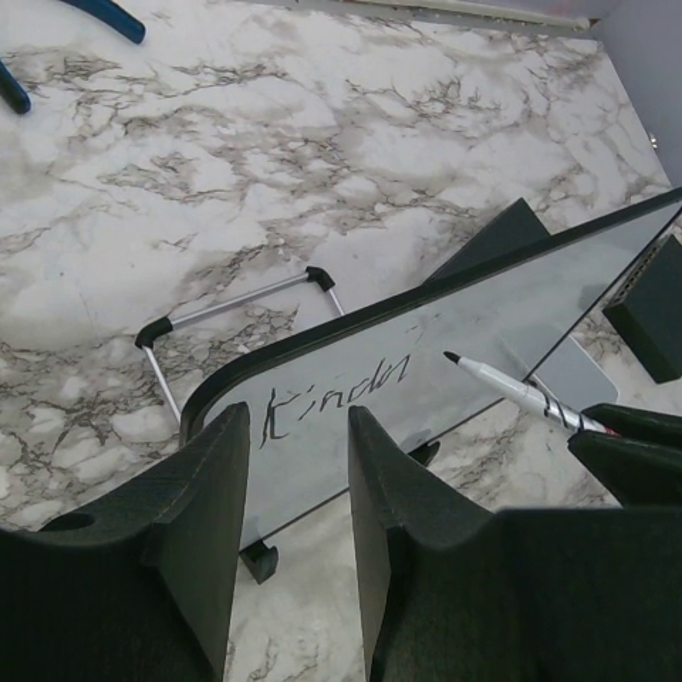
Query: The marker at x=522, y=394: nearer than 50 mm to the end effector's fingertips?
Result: No.
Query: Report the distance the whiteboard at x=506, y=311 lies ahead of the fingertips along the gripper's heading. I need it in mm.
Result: 110 mm.
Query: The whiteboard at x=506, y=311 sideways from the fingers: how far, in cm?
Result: Right 9.8 cm.
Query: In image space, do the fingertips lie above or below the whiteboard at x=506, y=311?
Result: Below.
